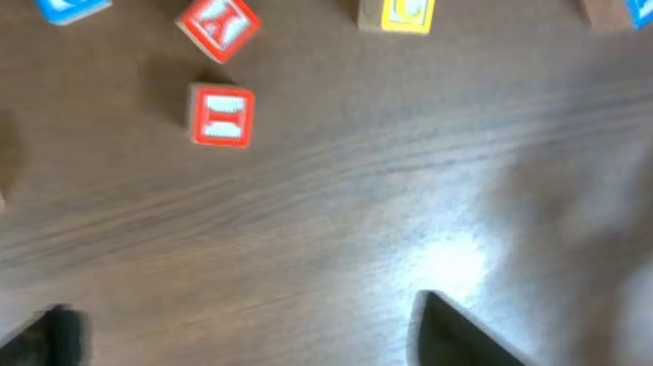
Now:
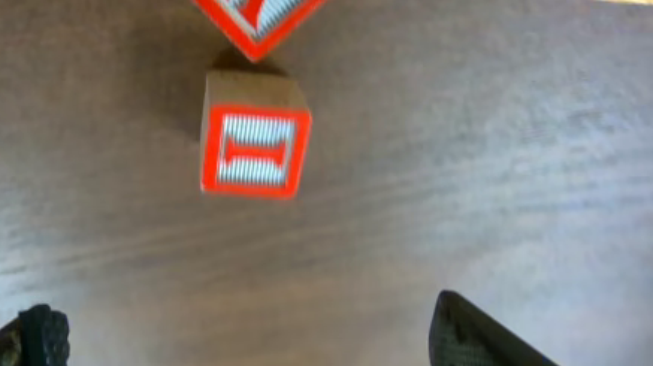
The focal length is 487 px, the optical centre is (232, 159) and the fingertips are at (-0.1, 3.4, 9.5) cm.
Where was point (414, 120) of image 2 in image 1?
[313, 111]
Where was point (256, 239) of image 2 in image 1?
[224, 200]
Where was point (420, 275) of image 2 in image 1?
[335, 224]
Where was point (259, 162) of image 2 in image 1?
[226, 124]
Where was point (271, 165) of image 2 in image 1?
[233, 126]
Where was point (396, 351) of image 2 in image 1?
[329, 291]
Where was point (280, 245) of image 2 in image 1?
[240, 204]
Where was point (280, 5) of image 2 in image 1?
[232, 33]
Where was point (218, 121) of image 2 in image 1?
[203, 99]
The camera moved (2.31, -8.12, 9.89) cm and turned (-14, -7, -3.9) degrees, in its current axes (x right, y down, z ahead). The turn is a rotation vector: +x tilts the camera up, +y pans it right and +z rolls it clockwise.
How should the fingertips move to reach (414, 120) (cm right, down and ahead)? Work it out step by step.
Match in image 1: (313, 111)
Lens distortion: small
With the camera's turn undone = (313, 111) rotated by (14, 7, 3.9) degrees = (390, -10)
Parallax in y = -10 - 120 = -130 px
Pixels from centre = -10 - 159 = -169 px
Depth = (focal length * move down - pixels from centre * move ahead) / parallax = (487 * (-8.12) - (-169) * 9.89) / (-130) = (-3954.44 - (-1671.41)) / (-130) = -2283.03 / (-130) = 17.6 cm
Right of the camera = (x - centre x) * depth / focal length = (414 - 232) * 17.6 / 487 = 6.6 cm
Down from the camera = (y - centre y) * depth / focal length = (120 - 159) * 17.6 / 487 = -1.4 cm
Offset = (right, down, depth) - fingertips = (6.6, -1.4, 17.6) - (-0.1, 3.4, 9.5) = (6.7, -4.8, 8.1) cm
Would closing now pinch that exact spot? no
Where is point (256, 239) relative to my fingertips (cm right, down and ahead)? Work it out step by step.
Match in image 1: (224, 200)
Lens distortion: small
With the camera's turn undone = (224, 200) rotated by (14, 7, 3.9) degrees = (285, 81)
Parallax in y = 81 - 239 = -158 px
Pixels from centre = 81 - 159 = -78 px
Depth = (focal length * move down - pixels from centre * move ahead) / parallax = (487 * (-8.12) - (-78) * 9.89) / (-158) = (-3954.44 - (-771.42)) / (-158) = -3183.02 / (-158) = 20.1 cm
Right of the camera = (x - centre x) * depth / focal length = (256 - 232) * 20.1 / 487 = 1.0 cm
Down from the camera = (y - centre y) * depth / focal length = (239 - 159) * 20.1 / 487 = 3.3 cm
Offset = (right, down, depth) - fingertips = (1.0, 3.3, 20.1) - (-0.1, 3.4, 9.5) = (1.1, -0.1, 10.6) cm
Would closing now pinch that exact spot? no
